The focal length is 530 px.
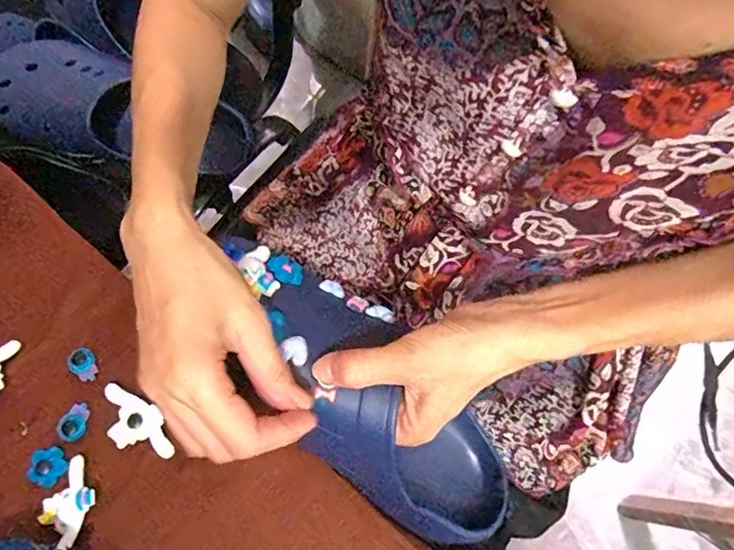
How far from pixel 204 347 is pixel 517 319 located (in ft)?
0.570

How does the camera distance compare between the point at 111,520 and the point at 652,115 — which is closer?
the point at 652,115

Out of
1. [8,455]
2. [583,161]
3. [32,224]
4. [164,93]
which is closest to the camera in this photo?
[583,161]

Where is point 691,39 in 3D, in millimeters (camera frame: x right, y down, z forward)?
(115, -84, 200)

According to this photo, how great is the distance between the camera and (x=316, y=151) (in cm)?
52.5

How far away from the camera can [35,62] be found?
0.552 metres

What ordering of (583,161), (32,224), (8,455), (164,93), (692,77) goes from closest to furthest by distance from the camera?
(692,77) < (583,161) < (164,93) < (8,455) < (32,224)

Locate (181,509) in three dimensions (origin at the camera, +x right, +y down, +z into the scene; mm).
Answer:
(-129, 163, 356)

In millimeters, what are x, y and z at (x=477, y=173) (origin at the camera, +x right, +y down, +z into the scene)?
(68, -63, 336)

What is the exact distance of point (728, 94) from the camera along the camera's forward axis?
0.216 m

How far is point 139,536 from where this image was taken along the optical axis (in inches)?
13.49

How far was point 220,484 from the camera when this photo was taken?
36.8 centimetres

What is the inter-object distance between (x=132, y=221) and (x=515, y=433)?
359 millimetres

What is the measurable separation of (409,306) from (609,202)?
0.652 ft

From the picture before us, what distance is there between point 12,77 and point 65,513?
0.468m

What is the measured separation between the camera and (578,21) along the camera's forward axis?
0.741 feet

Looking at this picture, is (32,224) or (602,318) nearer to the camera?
(602,318)

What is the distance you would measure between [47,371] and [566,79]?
0.384m

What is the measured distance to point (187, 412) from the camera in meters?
0.236

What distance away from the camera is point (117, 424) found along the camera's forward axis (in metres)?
0.350

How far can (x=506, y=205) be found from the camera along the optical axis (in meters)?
0.328

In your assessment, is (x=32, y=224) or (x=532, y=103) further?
(x=32, y=224)
